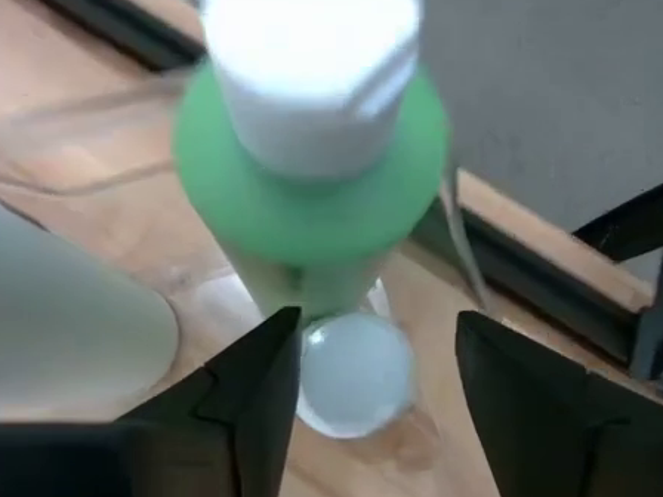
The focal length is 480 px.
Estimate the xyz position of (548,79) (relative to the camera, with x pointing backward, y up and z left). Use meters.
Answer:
(-1.280, 0.456, -0.583)

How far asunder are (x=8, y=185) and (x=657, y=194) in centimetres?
31.7

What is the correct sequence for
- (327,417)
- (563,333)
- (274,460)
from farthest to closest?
(563,333) → (327,417) → (274,460)

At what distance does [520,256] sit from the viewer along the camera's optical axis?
21.3cm

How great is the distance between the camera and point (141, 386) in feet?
0.624

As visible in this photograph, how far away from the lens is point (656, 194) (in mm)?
239

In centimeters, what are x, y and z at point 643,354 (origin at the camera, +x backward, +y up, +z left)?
(-19.7, -4.4, -13.0)

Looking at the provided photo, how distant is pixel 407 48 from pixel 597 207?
4.274ft

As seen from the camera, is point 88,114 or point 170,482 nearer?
point 170,482

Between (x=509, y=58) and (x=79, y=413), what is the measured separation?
54.08 inches

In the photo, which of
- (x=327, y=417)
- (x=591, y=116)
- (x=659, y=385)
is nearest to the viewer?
(x=327, y=417)

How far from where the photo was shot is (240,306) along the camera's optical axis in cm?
21.5

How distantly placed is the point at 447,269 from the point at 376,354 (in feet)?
0.399

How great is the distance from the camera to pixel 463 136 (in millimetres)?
1230

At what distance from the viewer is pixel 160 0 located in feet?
0.809

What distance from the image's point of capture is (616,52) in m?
1.309

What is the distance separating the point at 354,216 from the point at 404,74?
0.085ft

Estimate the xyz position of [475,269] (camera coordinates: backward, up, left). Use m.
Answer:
(-0.222, -0.010, -0.067)

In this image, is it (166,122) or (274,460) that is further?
(166,122)

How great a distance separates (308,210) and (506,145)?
1258mm

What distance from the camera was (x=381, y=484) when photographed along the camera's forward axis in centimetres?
19.9

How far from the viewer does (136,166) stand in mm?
232
